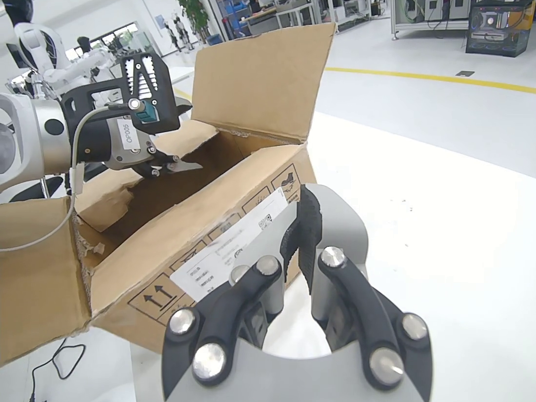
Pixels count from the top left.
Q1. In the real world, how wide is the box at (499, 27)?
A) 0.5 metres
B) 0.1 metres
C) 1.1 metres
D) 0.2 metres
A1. A)

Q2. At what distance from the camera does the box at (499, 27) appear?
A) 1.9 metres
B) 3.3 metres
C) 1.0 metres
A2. A)

